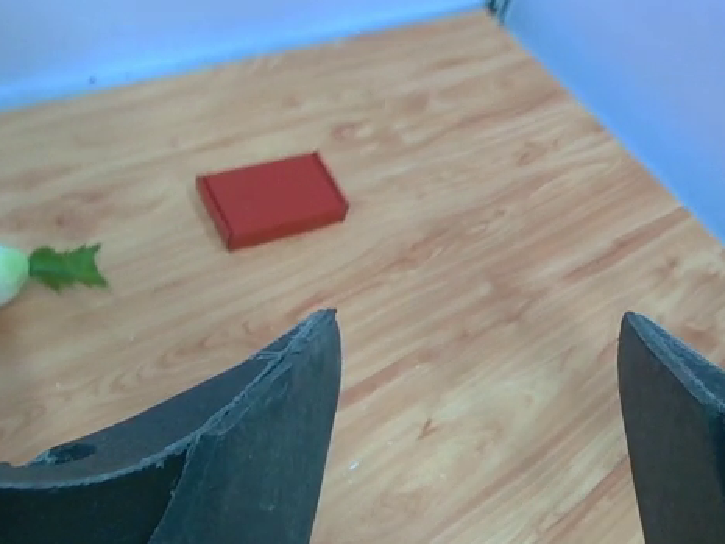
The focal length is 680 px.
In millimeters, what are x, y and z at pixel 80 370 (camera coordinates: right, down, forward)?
(-223, 78, 595)

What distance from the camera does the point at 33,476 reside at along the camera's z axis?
6.5 centimetres

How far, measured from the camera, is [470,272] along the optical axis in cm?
72.8

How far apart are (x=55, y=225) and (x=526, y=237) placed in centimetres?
47.8

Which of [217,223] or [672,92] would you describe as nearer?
[217,223]

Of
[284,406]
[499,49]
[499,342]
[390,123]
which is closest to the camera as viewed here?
[284,406]

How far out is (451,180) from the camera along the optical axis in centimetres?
80.4

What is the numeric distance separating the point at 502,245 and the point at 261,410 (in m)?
0.69

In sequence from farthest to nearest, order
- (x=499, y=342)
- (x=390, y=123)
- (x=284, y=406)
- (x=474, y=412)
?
(x=390, y=123) → (x=499, y=342) → (x=474, y=412) → (x=284, y=406)

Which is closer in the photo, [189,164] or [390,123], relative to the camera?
[189,164]

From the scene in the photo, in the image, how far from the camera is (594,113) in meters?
1.00

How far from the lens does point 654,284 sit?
770 mm

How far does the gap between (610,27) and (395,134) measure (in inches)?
14.96

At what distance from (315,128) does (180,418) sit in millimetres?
742

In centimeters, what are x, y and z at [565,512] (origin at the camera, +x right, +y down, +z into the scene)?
(18.2, 21.6, 59.2)

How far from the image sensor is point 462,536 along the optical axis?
565mm

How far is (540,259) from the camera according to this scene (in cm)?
75.7

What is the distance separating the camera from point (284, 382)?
10.7 centimetres

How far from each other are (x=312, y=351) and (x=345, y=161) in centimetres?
67.6

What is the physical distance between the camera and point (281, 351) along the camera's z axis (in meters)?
0.12

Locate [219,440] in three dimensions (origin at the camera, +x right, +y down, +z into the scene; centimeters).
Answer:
(-1.6, 2.0, 8.4)

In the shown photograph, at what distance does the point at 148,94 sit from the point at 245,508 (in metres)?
0.76

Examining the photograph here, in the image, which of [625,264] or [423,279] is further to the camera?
[625,264]
